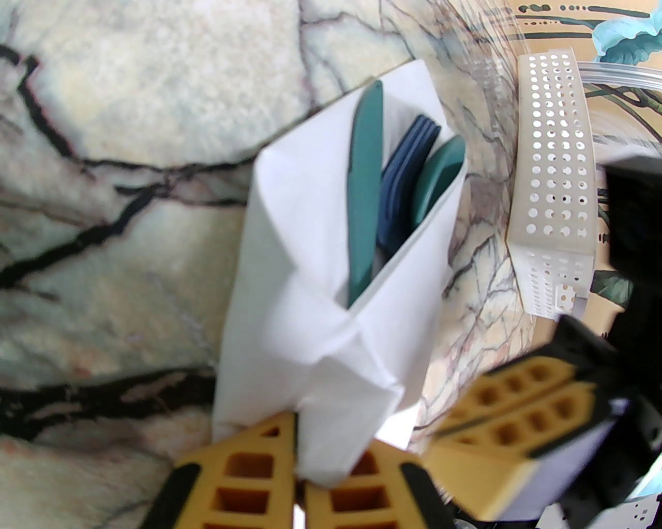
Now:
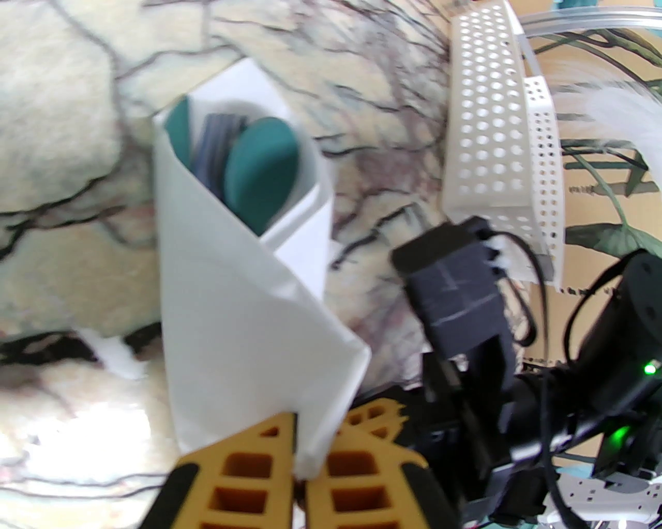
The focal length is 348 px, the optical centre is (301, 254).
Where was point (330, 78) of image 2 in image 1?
[460, 98]
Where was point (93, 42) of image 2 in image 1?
out of view
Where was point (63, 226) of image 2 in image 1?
[219, 205]
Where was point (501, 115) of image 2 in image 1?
[569, 164]
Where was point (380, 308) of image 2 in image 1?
[462, 336]
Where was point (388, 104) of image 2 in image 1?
[488, 134]
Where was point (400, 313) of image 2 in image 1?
[470, 341]
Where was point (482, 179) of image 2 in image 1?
[550, 221]
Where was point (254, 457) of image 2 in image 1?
on the gripper
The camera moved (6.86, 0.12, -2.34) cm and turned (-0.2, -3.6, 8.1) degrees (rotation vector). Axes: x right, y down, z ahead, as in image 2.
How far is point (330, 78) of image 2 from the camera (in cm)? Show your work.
Match in image 1: (460, 98)
Lens distortion: too large to triangulate
Depth by eye ≈ 17.9 cm
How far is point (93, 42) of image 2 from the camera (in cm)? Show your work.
Match in image 1: out of view, so can't triangulate
Depth by eye ≈ 9.7 cm
